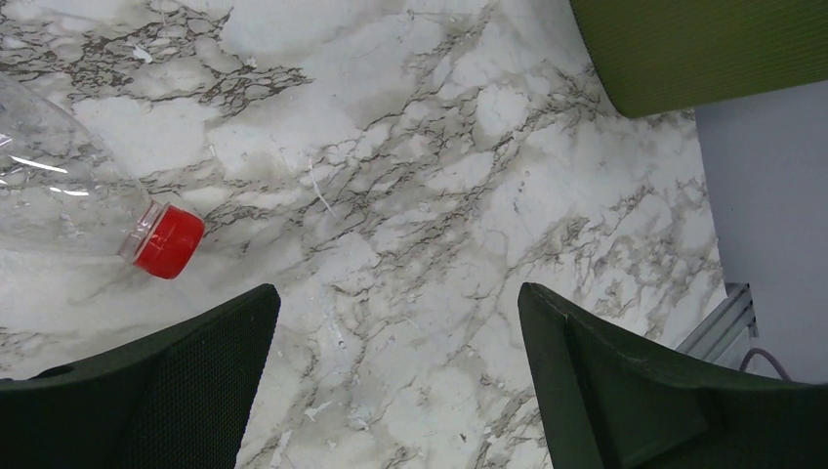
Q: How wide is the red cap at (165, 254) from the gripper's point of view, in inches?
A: 0.7 in.
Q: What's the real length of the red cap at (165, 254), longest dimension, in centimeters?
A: 3.1 cm.
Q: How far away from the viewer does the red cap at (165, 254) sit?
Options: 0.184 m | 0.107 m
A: 0.184 m
